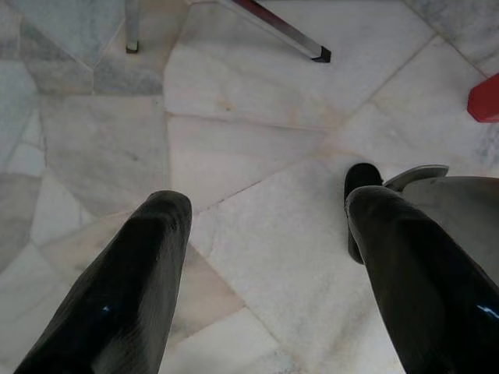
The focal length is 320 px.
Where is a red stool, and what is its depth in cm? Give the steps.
Position in the image: (484, 97)
Edge pixels: (483, 82), (483, 121)
Span in the image = 121 - 82 = 39 px
Physical span ≈ 7.0 cm
Depth = focal length × physical span / span in the image = 320 × 7.0 / 39 = 57.4 cm
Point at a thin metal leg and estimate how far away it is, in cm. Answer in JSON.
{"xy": [302, 39], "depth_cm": 52.4}
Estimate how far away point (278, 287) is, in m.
0.648
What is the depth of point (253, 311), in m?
0.659
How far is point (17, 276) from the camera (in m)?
0.753
